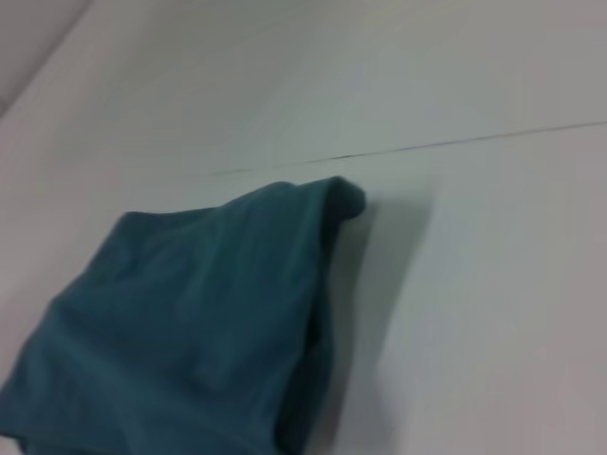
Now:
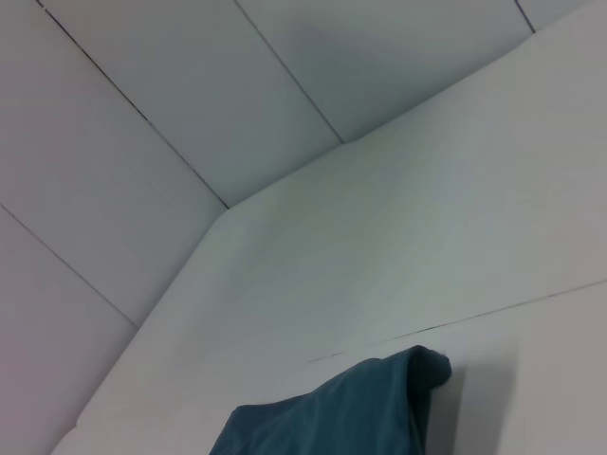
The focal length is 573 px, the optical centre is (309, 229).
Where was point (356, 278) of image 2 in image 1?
[271, 89]
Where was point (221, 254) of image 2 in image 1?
[112, 37]
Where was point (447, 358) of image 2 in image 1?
[363, 192]
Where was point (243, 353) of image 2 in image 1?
[135, 155]
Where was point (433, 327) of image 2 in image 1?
[351, 156]
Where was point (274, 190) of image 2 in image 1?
out of view
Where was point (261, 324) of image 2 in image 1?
[158, 126]
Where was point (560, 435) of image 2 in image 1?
[466, 280]
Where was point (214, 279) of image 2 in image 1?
[104, 65]
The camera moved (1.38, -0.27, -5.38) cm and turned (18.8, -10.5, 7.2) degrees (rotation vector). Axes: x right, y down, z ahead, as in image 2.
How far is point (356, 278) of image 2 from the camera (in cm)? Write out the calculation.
Same point in image 1: (271, 89)
Lens distortion: small
With the camera's turn undone = (271, 89) rotated by (-18.8, 10.5, -7.2) degrees = (372, 279)
Shift in x = 372 - 356 = 16 px
Pixels from centre = 372 - 309 = 63 px
Depth = (focal length × move right - pixels from centre × move ahead) / shift = (573 × 1.38 - 63 × (-5.38)) / 16 = (790.74 - (-338.94)) / 16 = 1129.68 / 16 = 70.6 cm
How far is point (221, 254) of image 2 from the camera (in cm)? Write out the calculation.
Same point in image 1: (112, 37)
Lens distortion: small
With the camera's turn undone = (112, 37) rotated by (-18.8, 10.5, -7.2) degrees = (221, 253)
Shift in y = 253 - 254 = -1 px, too small to triangulate
Depth by eye ≈ 112.8 cm
